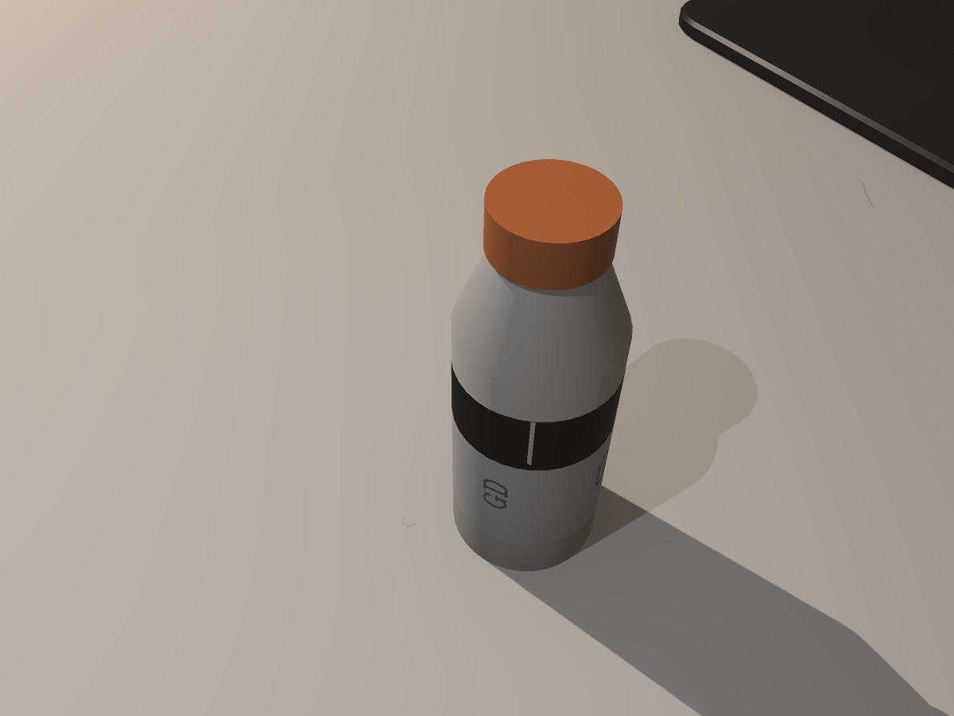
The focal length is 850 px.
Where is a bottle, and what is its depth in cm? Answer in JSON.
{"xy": [537, 364], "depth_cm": 19.4}
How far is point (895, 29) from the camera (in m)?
0.480
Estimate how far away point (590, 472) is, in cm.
23.1
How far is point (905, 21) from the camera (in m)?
0.473
